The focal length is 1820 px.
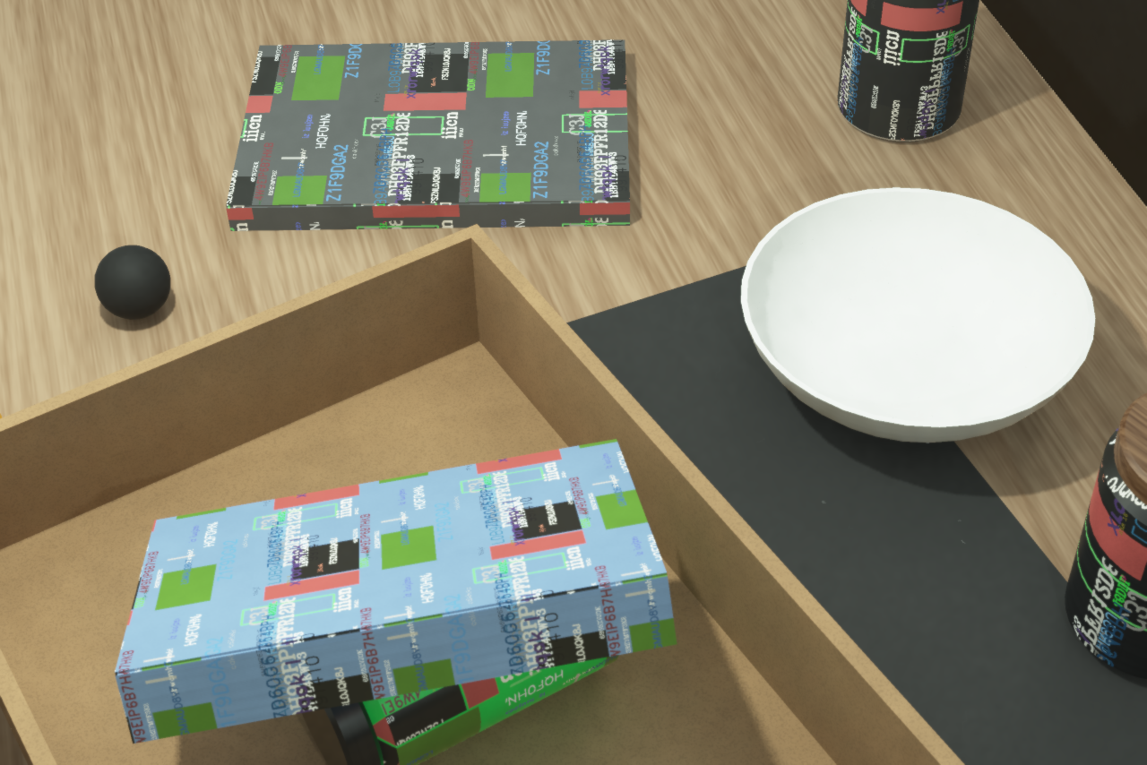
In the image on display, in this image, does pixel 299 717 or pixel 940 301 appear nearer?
pixel 299 717

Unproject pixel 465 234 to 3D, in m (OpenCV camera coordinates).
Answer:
(-0.054, -0.074, 0.911)

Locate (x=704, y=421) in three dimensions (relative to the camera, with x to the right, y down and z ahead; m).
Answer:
(0.066, 0.020, 0.921)

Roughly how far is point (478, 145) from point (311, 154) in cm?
9.6

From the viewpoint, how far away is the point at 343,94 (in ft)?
3.58

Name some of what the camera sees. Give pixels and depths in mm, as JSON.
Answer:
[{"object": "ball", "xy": [132, 282], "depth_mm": 954}]

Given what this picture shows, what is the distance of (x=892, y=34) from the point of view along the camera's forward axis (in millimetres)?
1021

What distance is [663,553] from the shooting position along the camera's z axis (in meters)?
0.85

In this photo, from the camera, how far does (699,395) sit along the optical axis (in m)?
0.93

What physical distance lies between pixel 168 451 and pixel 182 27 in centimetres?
39.3

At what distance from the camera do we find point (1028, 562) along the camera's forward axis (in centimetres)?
85.3

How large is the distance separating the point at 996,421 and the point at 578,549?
0.842 feet

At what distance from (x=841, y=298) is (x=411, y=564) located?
35.6 cm

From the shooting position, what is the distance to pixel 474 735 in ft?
2.59

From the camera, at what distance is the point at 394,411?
0.93m

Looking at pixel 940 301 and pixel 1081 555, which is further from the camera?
pixel 940 301

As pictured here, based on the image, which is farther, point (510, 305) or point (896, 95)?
point (896, 95)

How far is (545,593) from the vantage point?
0.66 meters
